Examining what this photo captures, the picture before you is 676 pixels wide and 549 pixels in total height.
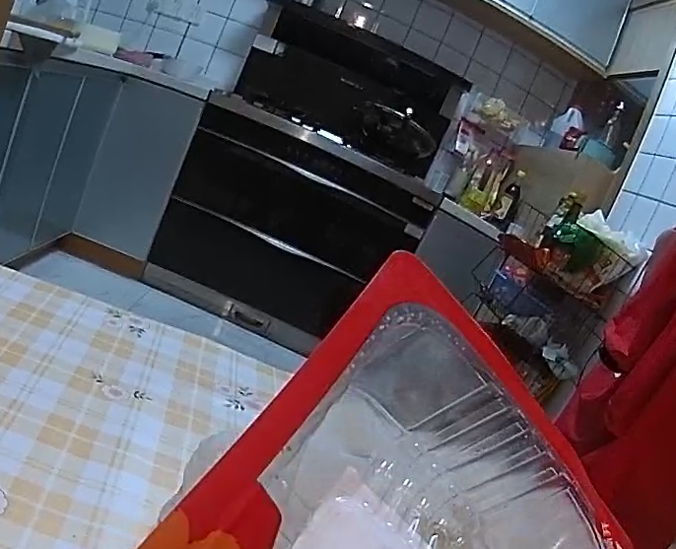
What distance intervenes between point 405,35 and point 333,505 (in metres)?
2.729

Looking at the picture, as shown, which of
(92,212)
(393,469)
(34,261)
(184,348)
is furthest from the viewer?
(92,212)

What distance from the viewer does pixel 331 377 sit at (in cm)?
12.4

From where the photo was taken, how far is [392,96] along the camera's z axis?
2.544 meters

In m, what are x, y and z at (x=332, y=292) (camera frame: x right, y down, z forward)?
(-0.021, 0.066, 2.302)

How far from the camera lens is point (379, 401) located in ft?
0.469

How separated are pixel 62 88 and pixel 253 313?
3.677 ft

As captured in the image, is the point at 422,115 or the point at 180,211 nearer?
the point at 180,211

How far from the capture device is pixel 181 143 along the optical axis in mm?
2125

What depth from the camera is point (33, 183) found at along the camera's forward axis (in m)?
1.644

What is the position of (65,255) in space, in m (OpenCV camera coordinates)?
(-1.015, -0.098, 2.139)

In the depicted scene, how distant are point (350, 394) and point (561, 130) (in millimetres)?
2427

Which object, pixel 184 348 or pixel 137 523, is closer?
pixel 137 523

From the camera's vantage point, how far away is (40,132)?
60.59 inches

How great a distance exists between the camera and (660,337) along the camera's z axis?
3.044 feet

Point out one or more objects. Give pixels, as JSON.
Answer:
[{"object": "wire rack", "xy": [553, 298]}]

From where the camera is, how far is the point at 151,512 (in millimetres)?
435

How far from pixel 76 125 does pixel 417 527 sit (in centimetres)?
194.0
